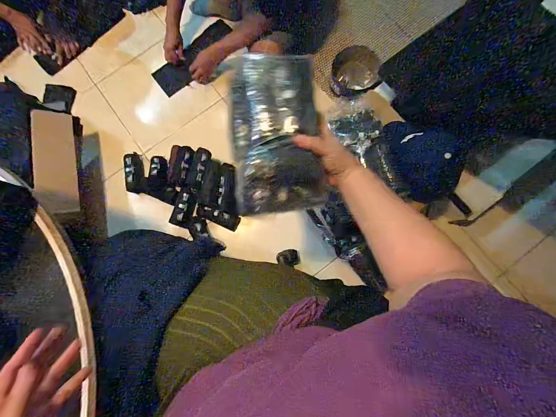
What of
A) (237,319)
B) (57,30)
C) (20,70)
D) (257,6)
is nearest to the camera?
(237,319)

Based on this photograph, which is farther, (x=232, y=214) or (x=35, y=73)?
(x=35, y=73)

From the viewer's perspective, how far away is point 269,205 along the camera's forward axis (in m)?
0.443

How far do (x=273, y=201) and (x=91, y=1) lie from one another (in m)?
1.271

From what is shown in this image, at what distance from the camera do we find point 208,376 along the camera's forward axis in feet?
1.025

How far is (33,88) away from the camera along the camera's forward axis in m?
1.146

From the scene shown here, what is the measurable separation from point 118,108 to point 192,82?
0.345 metres

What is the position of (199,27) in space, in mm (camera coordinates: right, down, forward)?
(-336, -782, 1104)

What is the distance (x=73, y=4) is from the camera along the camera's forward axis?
1007 mm

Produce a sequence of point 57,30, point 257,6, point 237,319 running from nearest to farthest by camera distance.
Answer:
point 237,319, point 257,6, point 57,30

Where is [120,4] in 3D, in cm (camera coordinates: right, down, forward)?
(-68.0, -88.0, 110.4)

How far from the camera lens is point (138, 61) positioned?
1146 mm

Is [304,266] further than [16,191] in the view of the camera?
Yes

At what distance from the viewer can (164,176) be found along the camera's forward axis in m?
0.950

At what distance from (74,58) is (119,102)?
0.872 feet

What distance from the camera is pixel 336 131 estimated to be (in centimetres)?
72.0

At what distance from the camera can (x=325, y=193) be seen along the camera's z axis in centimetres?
45.0

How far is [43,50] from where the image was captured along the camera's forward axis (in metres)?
1.047

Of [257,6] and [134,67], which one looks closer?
[257,6]

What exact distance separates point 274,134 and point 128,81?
3.443ft

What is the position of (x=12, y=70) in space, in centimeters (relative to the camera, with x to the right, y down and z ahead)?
(-117.1, -60.9, 112.3)

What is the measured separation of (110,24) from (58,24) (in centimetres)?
19.7

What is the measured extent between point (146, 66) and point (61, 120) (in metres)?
0.478
